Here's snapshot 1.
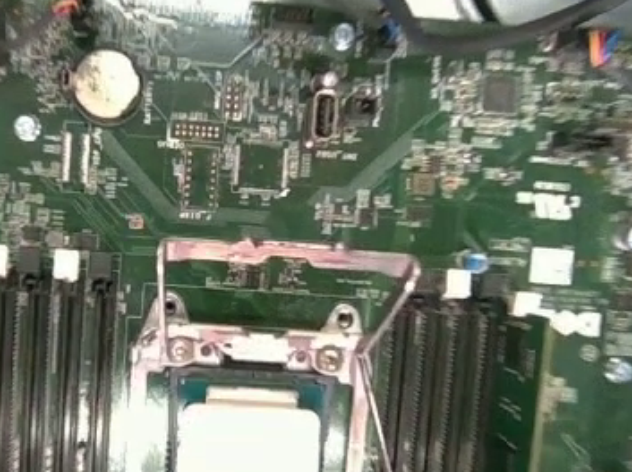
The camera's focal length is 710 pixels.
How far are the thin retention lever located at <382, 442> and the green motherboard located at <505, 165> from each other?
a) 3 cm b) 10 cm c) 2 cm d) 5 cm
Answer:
b)
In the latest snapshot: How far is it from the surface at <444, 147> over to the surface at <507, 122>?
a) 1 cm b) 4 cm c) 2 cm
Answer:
c)
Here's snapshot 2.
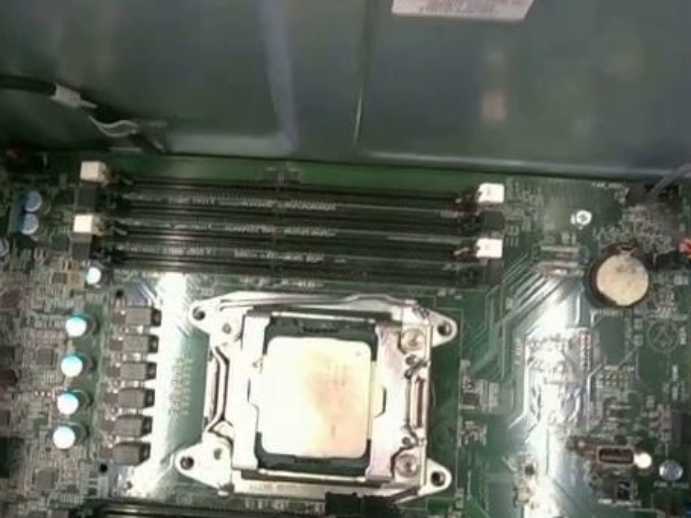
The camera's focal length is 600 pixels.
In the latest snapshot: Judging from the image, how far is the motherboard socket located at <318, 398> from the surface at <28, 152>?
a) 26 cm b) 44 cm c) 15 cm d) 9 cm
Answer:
c)
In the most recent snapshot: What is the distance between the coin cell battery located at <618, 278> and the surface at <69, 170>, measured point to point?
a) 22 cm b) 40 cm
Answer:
a)
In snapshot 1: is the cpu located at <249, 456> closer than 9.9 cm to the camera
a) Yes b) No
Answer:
b)
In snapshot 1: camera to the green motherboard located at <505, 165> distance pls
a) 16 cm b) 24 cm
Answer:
b)
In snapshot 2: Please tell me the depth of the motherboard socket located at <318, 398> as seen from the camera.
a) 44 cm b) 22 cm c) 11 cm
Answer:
b)
